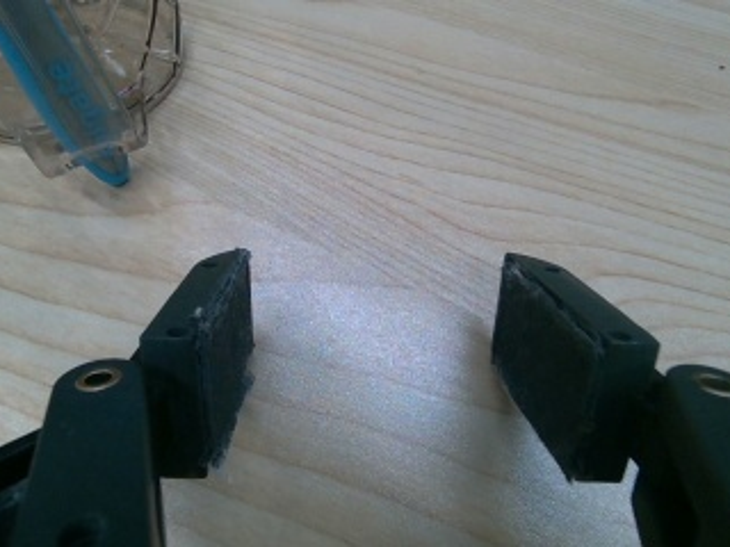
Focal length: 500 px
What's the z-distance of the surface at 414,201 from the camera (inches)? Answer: 5.1in.
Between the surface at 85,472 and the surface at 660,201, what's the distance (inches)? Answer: 5.6in.
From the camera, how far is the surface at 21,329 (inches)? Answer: 4.1in.
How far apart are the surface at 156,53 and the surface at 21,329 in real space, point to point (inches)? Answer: 3.1in.
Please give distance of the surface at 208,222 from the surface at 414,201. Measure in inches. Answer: 2.1in.
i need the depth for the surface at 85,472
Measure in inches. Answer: 1.9in.
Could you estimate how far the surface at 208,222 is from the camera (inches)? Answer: 4.8in.
